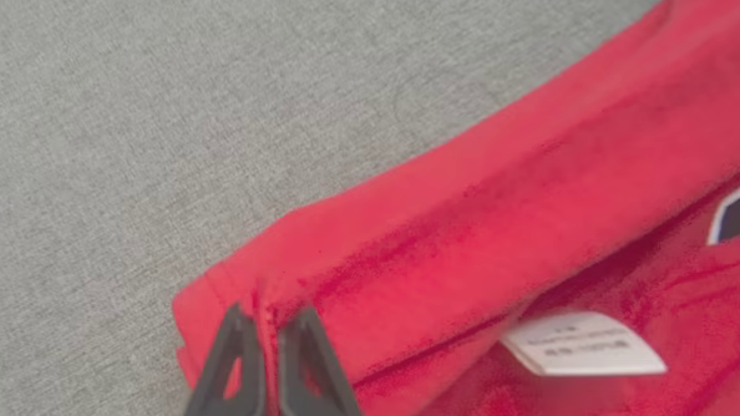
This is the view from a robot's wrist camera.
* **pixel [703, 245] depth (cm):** 17
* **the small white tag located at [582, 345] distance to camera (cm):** 14
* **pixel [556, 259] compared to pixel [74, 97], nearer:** pixel [556, 259]
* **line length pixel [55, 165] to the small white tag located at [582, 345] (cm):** 17
